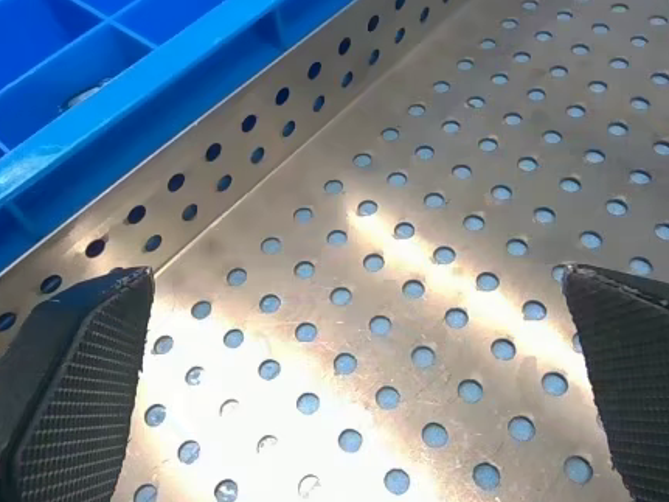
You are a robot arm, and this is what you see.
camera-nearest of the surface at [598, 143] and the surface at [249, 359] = surface at [249, 359]
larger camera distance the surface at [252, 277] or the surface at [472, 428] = surface at [252, 277]
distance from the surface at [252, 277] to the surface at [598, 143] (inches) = 5
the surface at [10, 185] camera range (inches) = 6
